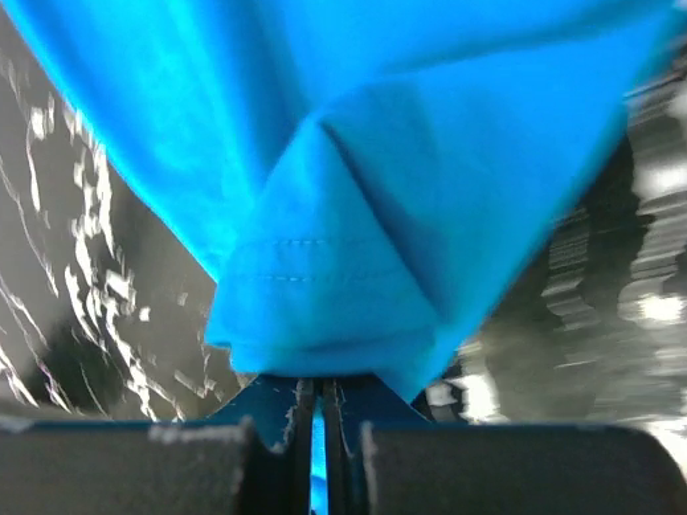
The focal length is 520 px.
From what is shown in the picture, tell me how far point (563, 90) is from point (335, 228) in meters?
0.057

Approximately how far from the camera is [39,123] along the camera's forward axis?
7.77 inches

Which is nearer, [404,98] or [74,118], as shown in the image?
[404,98]

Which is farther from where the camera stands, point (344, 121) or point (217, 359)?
point (217, 359)

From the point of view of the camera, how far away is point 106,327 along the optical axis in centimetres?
23.3

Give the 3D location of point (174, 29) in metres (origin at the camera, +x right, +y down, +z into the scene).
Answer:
(-0.048, -0.064, 0.145)

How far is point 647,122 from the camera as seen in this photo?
0.110 metres

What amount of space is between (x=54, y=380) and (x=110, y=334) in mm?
76

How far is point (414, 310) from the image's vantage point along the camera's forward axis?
11.4 centimetres

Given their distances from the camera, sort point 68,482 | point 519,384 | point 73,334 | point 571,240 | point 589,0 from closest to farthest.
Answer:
point 68,482 → point 589,0 → point 571,240 → point 519,384 → point 73,334

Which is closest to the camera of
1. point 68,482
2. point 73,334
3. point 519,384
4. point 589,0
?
point 68,482

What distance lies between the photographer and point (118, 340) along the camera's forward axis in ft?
0.764

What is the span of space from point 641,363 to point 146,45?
161 mm

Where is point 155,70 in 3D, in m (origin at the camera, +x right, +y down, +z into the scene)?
(-0.056, -0.056, 0.154)

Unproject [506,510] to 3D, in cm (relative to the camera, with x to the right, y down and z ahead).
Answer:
(1.0, 1.5, 3.1)

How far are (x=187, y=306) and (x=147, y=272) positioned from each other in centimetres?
2.2

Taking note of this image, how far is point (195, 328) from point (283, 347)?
0.365ft

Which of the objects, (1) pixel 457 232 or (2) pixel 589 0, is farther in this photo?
(1) pixel 457 232

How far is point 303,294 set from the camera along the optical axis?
10.6cm

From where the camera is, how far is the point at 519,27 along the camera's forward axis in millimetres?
111

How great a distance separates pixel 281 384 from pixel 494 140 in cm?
7.2

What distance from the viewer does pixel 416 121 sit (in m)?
0.122

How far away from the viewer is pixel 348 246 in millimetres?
109
